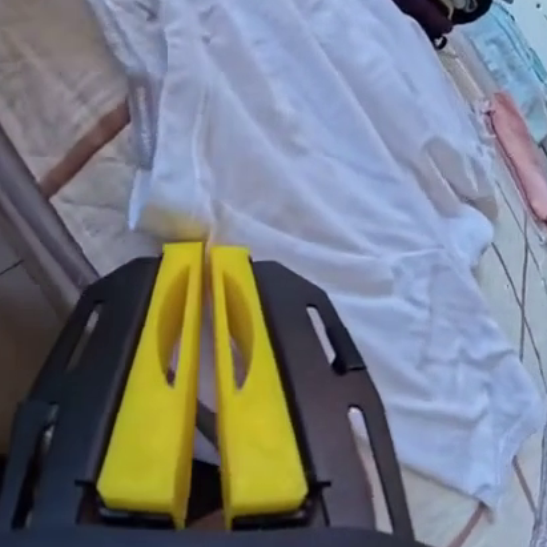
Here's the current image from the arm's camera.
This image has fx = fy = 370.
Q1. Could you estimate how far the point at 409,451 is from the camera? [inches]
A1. Around 8.0 in.

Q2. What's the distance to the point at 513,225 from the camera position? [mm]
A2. Around 492 mm.

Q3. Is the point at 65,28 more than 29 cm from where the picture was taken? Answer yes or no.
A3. No.

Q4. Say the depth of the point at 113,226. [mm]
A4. Around 176 mm.

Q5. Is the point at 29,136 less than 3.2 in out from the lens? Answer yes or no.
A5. No.

